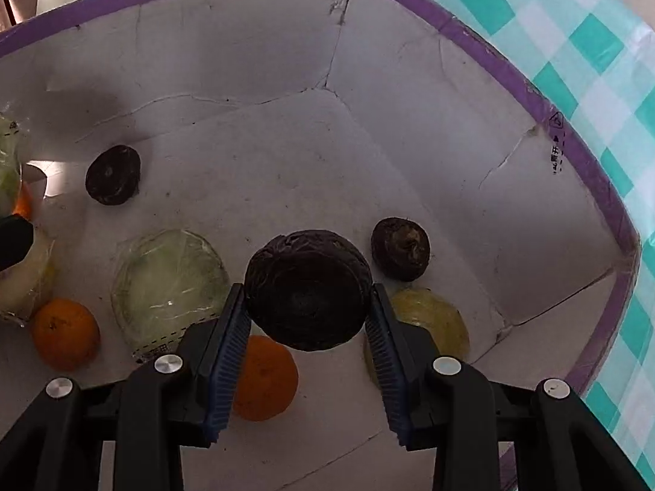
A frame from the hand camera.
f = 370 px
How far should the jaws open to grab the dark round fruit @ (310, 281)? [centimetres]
3.9 centimetres.
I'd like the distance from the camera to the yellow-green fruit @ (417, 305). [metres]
0.188 metres.
